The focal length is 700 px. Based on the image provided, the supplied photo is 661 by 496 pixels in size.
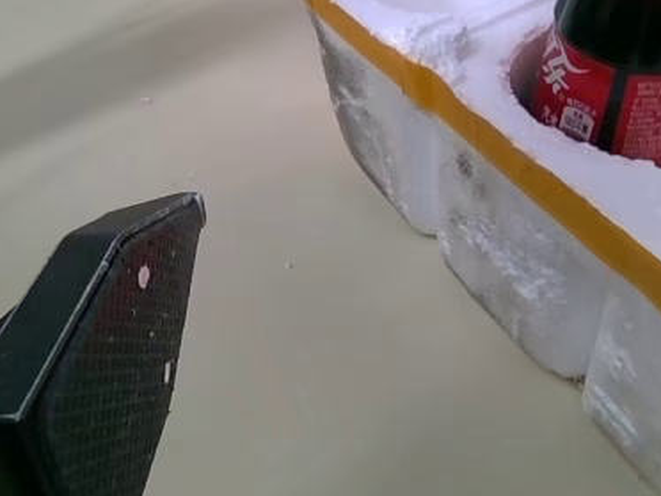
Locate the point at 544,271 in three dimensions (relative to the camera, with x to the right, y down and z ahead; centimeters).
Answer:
(6.6, 0.7, 21.4)

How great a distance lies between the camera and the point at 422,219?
11.46 inches

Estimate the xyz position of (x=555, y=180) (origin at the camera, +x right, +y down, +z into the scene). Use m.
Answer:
(0.059, -0.018, 0.180)

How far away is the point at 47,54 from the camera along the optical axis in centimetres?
44.1

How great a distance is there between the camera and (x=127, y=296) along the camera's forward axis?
7.5cm

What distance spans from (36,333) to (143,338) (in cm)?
1.5

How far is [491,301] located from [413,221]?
5.1 centimetres

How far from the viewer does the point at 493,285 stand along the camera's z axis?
0.841 feet

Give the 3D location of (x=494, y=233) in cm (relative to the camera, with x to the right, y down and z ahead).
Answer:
(5.5, -0.5, 23.2)

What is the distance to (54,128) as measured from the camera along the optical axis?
38.8 cm

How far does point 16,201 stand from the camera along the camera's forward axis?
354 mm

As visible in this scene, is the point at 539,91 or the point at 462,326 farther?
the point at 462,326

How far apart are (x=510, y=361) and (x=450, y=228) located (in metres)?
0.055

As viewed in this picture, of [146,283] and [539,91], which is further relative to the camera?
[539,91]

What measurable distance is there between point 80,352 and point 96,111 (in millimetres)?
359

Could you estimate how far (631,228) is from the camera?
0.163m

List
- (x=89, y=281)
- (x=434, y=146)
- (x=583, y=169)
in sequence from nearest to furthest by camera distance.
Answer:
(x=89, y=281)
(x=583, y=169)
(x=434, y=146)

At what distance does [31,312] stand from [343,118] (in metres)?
0.249

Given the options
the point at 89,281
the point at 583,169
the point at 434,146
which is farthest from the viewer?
the point at 434,146

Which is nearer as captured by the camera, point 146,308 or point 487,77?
point 146,308

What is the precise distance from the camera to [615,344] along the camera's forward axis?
0.650ft

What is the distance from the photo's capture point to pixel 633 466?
232mm

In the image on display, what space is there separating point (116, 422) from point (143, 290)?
0.048ft
